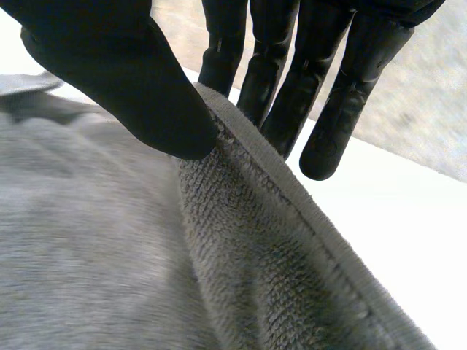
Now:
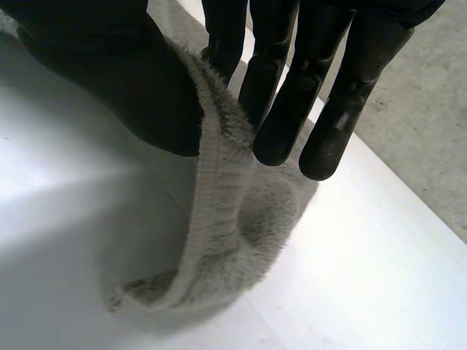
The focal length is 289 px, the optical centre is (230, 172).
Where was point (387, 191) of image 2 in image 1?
[456, 205]
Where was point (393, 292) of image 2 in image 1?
out of view
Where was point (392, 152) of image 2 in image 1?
[441, 159]
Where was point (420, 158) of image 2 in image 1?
out of view
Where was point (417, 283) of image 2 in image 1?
out of view
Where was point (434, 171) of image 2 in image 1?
out of view
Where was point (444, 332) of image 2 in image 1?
out of view
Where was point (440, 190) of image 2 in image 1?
out of view
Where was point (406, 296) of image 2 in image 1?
out of view
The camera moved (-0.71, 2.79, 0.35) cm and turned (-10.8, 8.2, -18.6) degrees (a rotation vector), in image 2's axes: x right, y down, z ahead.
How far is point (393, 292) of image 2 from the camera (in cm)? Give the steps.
Same point in image 1: out of view, so can't triangulate
Estimated depth ≈ 26.0 cm
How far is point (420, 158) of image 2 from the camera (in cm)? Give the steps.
Same point in image 1: out of view, so can't triangulate
Estimated depth ≈ 56.5 cm
